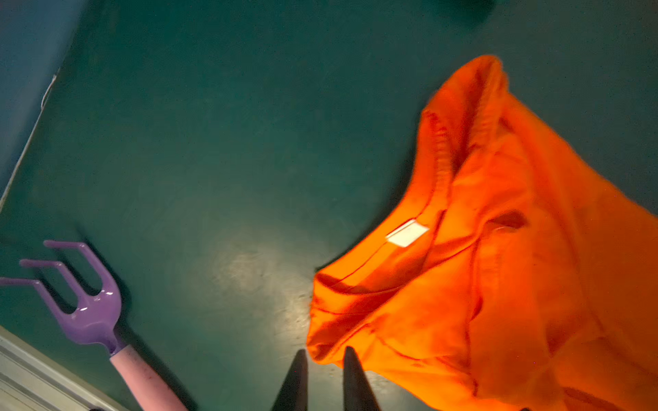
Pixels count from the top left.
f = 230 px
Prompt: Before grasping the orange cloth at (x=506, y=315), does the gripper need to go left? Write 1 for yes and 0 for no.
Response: 0

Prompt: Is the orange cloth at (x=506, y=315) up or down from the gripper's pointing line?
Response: down

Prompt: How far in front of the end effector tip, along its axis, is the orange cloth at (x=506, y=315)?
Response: 2.9 inches

